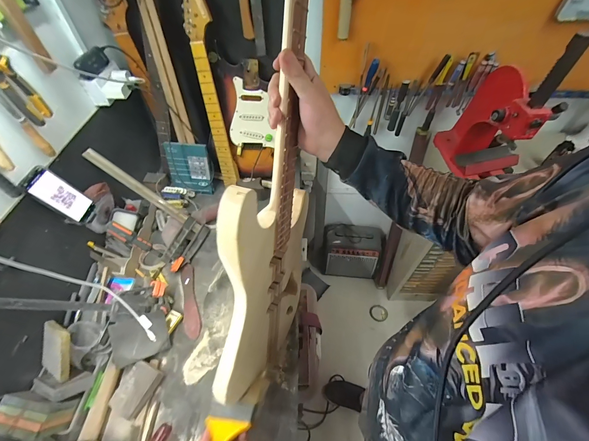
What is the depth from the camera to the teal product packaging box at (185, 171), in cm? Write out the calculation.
Edge pixels: (196, 144), (196, 192)
Actual size across the line of sight ≈ 17.4 cm
Size in the image = 192 - 144 = 48 px
Focal length ≈ 270 px
Depth = focal length × actual size / size in the image = 270 × 17.4 / 48 = 97.9 cm
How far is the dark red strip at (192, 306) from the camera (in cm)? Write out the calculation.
Edge pixels: (188, 263), (192, 339)
Actual size across the line of sight ≈ 21.6 cm
Size in the image = √((192 - 188)² + (339 - 263)²) = 76 px
Depth = focal length × actual size / size in the image = 270 × 21.6 / 76 = 76.7 cm
